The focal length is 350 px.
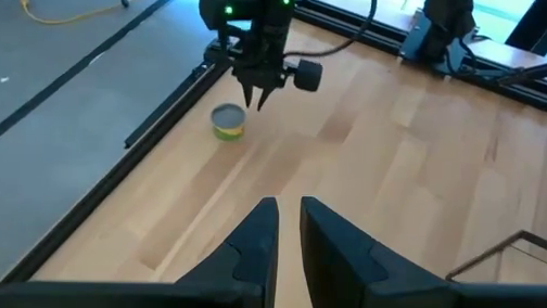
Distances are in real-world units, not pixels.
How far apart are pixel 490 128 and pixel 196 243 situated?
59.9 cm

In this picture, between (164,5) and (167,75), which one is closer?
(167,75)

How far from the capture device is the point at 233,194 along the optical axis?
589 mm

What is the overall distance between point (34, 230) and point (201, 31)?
4.631 ft

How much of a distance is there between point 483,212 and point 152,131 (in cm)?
58.9

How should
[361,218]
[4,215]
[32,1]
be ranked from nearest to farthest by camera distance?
[361,218] → [4,215] → [32,1]

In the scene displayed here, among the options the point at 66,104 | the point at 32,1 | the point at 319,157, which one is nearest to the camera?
the point at 319,157

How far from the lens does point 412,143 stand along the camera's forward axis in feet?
2.210

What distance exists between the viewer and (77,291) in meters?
0.034

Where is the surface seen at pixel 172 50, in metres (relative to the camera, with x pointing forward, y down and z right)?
(2.021, -0.609, -0.597)

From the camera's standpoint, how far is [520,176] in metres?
0.646

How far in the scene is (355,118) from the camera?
0.701m

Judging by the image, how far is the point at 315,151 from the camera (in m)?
0.650

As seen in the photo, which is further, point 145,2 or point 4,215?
point 145,2

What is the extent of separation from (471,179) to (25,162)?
1753mm

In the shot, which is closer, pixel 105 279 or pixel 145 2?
pixel 105 279

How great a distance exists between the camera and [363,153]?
2.149 ft

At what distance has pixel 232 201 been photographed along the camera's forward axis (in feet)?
1.911

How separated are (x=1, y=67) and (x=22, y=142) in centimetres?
60.3

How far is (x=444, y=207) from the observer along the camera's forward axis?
0.600 metres

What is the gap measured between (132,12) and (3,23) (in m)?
0.802

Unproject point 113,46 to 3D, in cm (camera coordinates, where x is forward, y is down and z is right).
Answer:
(201.6, -64.1, -95.0)

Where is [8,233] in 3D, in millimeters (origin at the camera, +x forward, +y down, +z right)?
(1357, 325, -1081)
